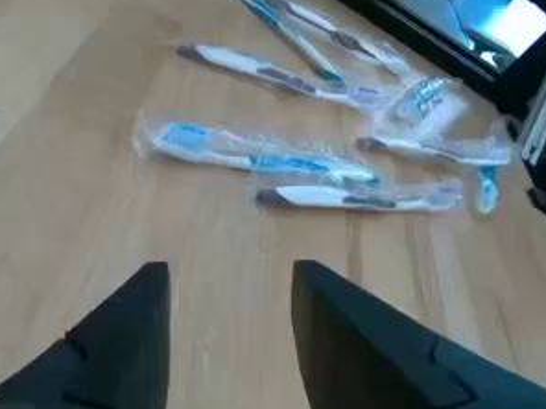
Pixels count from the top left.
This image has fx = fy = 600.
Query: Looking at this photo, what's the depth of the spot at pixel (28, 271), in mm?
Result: Roughly 211mm.
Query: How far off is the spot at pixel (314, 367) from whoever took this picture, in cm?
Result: About 9.6cm.
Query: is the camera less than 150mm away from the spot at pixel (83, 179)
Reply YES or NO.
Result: NO
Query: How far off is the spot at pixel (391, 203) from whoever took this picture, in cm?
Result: 41.4cm or so.
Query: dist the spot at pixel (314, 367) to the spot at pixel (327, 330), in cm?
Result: Around 1.0cm, point to point.
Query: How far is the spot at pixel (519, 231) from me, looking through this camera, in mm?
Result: The spot at pixel (519, 231) sits about 520mm away.
